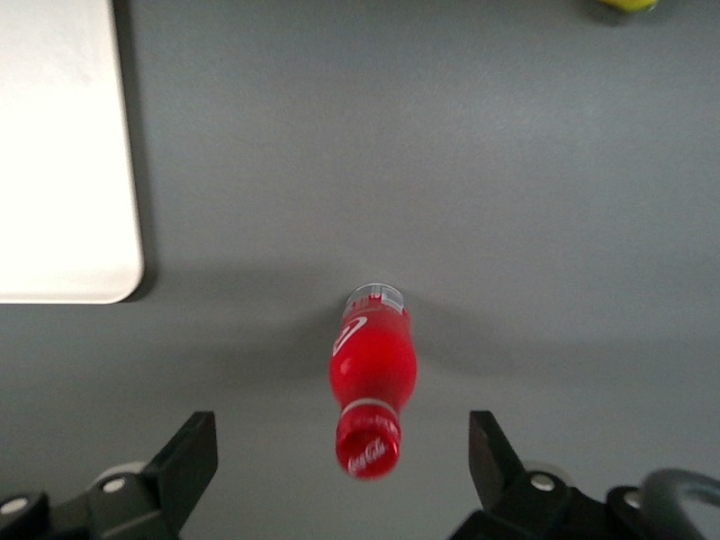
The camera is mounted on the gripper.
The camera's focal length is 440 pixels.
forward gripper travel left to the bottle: 2.7 inches
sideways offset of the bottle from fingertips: right 0.6 inches
